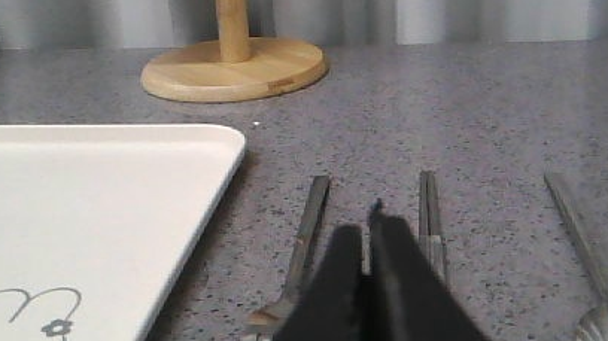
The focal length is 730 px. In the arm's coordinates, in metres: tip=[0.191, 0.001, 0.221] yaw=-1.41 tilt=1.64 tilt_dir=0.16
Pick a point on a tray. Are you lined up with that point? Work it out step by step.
Tray: pixel (39, 241)
Spot straight below the gripper: below the image
Error right in the image ~ -0.163 m
Error up in the image ~ 0.214 m
Image right, in the arm's axes = (cos(yaw), sin(yaw)) = (cos(-1.41), sin(-1.41)) = (0.160, -0.987)
Image up, in the arm's axes = (-sin(yaw), cos(yaw)) = (0.987, 0.160)
Move = error right * image right + error up * image up = -0.163 * (0.160, -0.987) + 0.214 * (0.987, 0.160) = (0.185, 0.195) m
Target = tip + move = (0.191, 0.001) + (0.185, 0.195) = (0.376, 0.196) m
Distance to move = sqrt(0.185**2 + 0.195**2) = 0.269 m
Lined up (within 0.02 m)? 0.269 >= 0.02, so no
